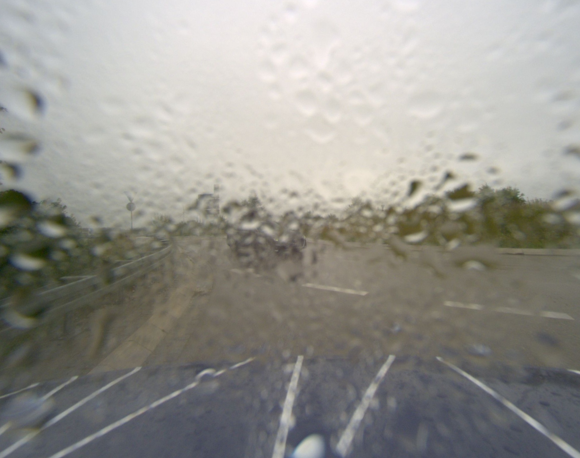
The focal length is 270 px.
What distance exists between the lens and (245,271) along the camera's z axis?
28.0 ft

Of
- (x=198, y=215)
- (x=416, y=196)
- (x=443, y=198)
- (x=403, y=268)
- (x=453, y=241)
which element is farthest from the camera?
(x=198, y=215)

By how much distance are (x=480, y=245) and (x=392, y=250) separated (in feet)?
11.9

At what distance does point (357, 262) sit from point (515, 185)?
1574 centimetres

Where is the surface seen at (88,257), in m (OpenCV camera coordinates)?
(-8.08, 1.13, 11.31)

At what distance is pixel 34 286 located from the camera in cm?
727

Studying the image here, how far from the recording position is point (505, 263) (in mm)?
8877

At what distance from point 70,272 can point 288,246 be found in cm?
708

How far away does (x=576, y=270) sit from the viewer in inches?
267

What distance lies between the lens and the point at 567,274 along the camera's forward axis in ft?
21.3

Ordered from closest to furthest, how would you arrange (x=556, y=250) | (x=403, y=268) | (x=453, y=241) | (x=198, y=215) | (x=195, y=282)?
(x=195, y=282), (x=403, y=268), (x=556, y=250), (x=453, y=241), (x=198, y=215)

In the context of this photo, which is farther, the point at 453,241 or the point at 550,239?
the point at 453,241

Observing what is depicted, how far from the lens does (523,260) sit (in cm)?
855

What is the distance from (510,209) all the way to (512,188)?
3.92 meters

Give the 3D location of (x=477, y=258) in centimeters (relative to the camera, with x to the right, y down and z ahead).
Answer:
(657, 103, 921)

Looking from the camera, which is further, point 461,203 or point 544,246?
point 461,203

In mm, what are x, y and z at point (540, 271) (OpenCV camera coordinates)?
(6549, 1112, 6839)

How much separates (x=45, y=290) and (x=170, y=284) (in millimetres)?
3903

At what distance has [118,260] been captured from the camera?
12433 millimetres

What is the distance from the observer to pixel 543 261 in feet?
27.0

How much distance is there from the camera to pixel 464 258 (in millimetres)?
9342

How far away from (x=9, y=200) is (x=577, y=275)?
13582 millimetres

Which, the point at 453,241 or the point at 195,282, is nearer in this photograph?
the point at 195,282
